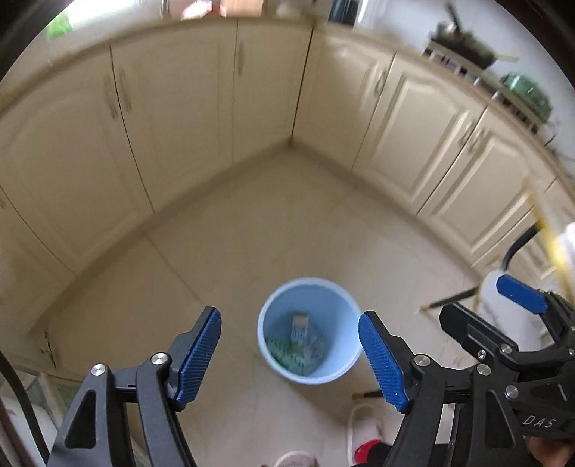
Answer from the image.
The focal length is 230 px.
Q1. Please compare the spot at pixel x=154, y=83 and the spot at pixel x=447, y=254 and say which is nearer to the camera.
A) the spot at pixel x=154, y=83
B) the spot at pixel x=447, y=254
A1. A

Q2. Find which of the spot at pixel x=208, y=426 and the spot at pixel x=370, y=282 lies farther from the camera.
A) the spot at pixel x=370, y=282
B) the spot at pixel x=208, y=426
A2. A

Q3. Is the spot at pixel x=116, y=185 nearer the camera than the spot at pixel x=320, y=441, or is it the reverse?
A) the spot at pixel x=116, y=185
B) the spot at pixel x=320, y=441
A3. B

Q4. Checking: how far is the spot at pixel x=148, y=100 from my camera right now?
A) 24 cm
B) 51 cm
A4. B

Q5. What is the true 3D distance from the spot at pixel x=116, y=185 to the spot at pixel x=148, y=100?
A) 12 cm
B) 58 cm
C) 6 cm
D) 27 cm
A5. D

